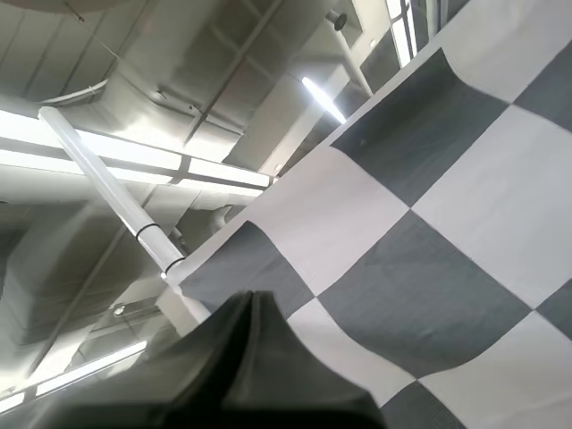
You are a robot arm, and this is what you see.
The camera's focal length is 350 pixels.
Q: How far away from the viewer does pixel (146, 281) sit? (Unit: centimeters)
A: 345.8
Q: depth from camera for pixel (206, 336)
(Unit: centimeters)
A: 8.9
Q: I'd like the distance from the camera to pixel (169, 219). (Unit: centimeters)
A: 297.6
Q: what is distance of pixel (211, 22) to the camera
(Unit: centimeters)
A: 213.3
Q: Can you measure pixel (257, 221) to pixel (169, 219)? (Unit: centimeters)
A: 271.8
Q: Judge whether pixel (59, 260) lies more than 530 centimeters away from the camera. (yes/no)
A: no
